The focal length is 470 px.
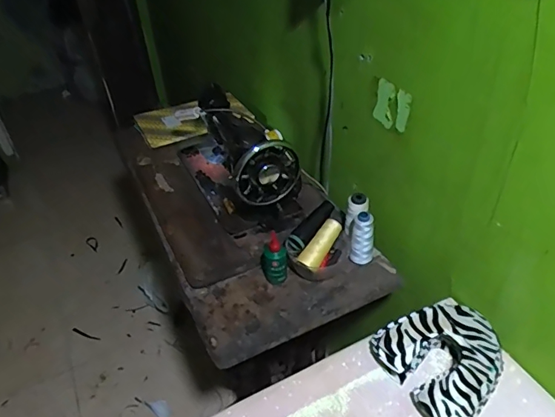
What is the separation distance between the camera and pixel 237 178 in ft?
2.927

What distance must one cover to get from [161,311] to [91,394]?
1.174 feet

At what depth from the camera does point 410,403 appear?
71.4cm

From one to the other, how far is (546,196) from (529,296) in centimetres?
17.1

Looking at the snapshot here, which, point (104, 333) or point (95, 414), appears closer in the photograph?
point (95, 414)

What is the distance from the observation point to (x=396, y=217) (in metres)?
1.000

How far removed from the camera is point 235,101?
4.749 ft

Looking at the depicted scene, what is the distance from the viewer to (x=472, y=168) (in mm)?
722

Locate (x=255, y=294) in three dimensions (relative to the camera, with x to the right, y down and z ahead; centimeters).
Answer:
(-4.1, 16.5, 90.0)

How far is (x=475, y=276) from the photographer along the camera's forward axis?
2.598 ft

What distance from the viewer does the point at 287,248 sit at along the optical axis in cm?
91.4

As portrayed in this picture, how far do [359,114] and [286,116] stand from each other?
43.3cm

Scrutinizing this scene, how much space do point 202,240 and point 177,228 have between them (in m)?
0.077

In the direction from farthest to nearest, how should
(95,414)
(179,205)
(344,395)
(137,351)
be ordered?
(137,351) → (95,414) → (179,205) → (344,395)

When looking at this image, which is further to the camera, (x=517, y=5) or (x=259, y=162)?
(x=259, y=162)

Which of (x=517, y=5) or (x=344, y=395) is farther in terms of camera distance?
(x=344, y=395)

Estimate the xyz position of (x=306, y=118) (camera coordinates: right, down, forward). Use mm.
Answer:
(78, -238, 1245)

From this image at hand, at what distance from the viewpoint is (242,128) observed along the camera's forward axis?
0.973m

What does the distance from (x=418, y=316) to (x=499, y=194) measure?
0.231 m

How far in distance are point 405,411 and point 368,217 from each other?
0.343m

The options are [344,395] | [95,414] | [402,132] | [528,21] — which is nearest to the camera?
[528,21]

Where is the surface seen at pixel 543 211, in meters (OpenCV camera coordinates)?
(0.349, 0.004, 0.619)

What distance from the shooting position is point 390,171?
0.939m
